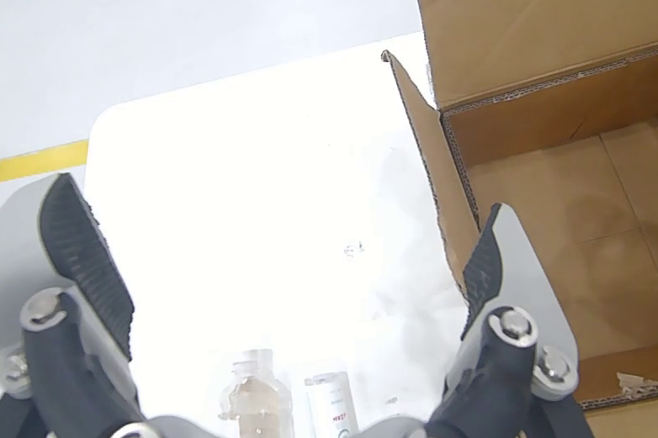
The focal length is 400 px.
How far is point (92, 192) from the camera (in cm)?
62.2
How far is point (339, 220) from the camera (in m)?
0.496
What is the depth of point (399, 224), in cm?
47.4
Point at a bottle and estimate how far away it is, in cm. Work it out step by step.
Position in the image: (255, 404)
Endpoints: (221, 398), (290, 398)
Size in pixels = 290 - 221 = 69 px
Actual size ≈ 8.4 cm
Distance = focal length · actual size / size in pixels = 400 · 8.4 / 69 = 48.7 cm
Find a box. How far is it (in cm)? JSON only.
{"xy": [636, 77], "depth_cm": 33.0}
